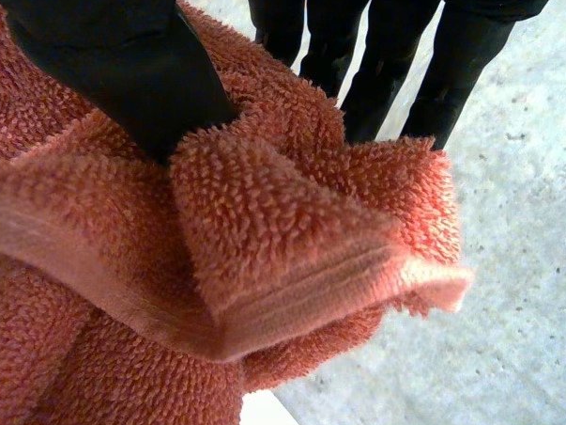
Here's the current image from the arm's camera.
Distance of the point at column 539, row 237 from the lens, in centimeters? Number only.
53.0
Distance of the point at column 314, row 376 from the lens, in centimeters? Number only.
61.2
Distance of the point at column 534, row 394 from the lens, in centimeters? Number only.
50.8
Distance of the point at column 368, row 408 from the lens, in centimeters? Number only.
57.8
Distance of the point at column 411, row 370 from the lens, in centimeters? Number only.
56.4
